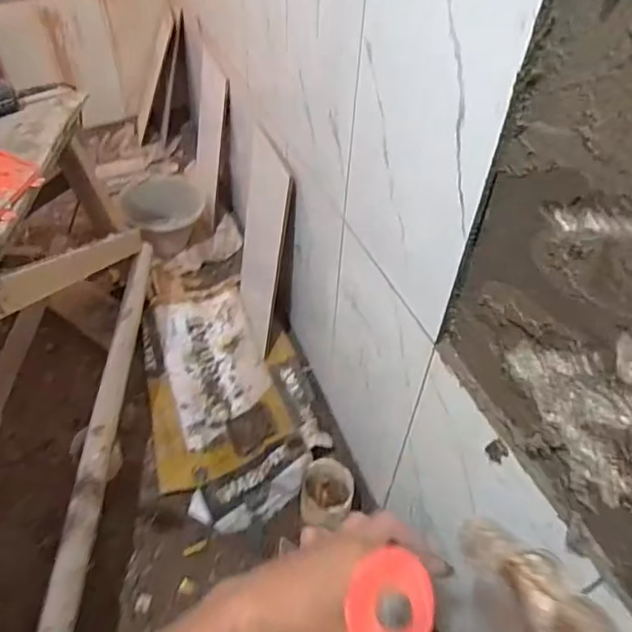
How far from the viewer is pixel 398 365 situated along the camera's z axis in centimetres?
74.7

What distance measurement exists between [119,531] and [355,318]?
25.26 inches

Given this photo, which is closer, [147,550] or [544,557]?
[544,557]

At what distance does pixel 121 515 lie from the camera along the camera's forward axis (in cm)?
103.1

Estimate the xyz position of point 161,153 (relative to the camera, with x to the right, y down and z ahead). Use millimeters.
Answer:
(-593, -626, 1853)

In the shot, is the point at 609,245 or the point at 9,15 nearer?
the point at 609,245

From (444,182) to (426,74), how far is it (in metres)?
0.103

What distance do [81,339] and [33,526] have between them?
444 millimetres

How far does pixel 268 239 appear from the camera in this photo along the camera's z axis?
1.219 meters

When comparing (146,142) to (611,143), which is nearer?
(611,143)

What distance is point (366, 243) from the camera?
733 millimetres

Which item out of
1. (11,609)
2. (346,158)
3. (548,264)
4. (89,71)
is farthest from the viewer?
(89,71)

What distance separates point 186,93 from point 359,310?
1.395 m

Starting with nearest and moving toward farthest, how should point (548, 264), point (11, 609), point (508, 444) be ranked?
point (548, 264) < point (508, 444) < point (11, 609)

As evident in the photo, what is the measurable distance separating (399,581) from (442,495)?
13.48 inches

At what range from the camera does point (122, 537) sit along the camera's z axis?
1.013 meters

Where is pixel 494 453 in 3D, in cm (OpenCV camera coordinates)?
(17.6, 13.7, 58.2)

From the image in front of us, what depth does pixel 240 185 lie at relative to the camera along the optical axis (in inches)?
55.81

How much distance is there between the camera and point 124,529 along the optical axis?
102.0 cm

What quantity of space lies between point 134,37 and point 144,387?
4.625 feet

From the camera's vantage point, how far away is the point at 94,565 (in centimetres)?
97.5

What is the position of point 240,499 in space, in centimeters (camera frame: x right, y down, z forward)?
(-15.7, 35.7, 104.3)

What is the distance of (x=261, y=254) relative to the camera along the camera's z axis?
124.7 cm
